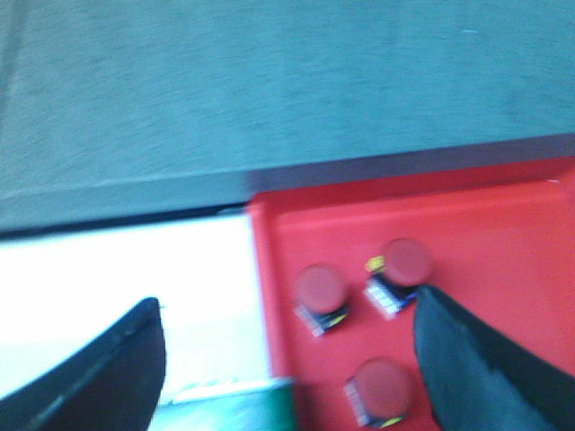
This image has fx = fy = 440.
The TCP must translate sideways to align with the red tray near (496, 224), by 7.7 inches to the right.
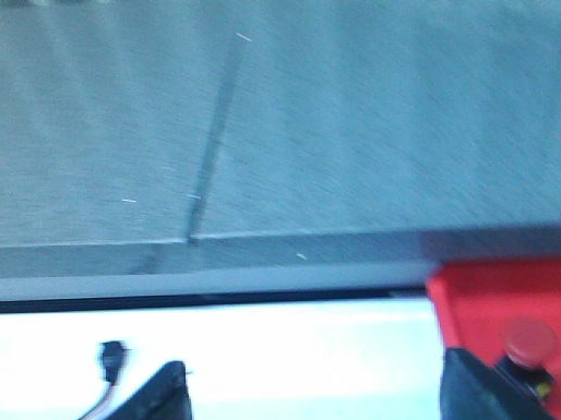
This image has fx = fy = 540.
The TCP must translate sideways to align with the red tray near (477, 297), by 5.9 inches to the right.
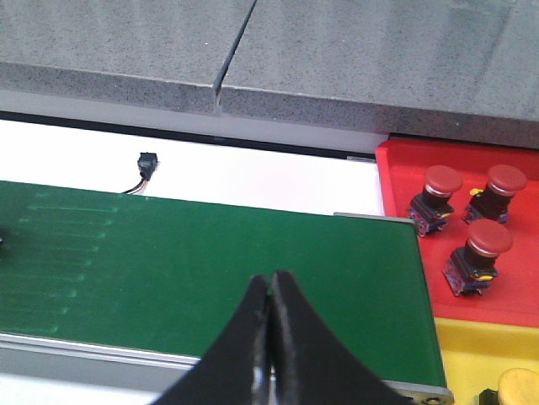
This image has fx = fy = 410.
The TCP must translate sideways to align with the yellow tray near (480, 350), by 7.2 inches to the right.
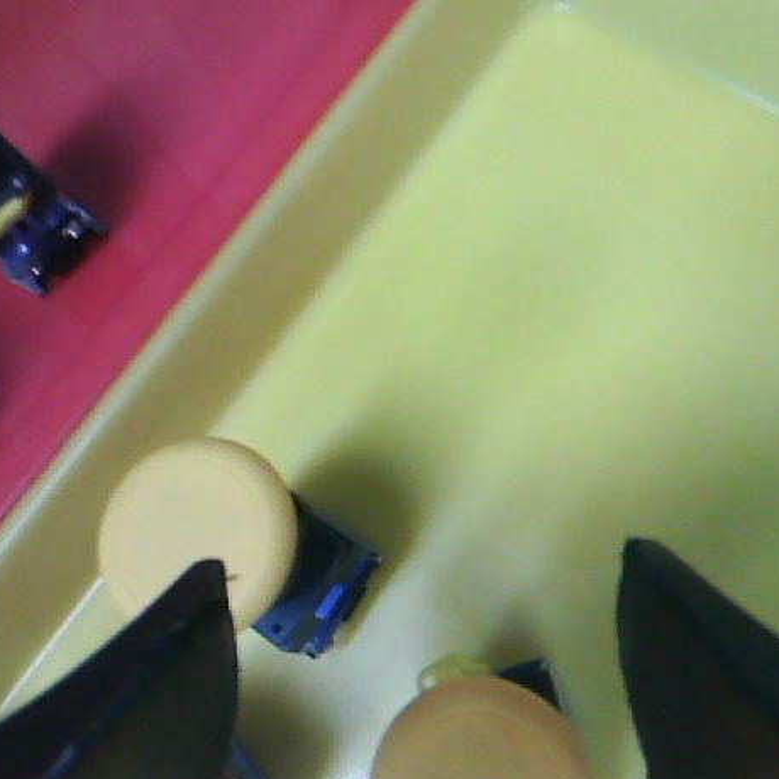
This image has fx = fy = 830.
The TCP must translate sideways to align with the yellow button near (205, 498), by 1.7 inches to the left.
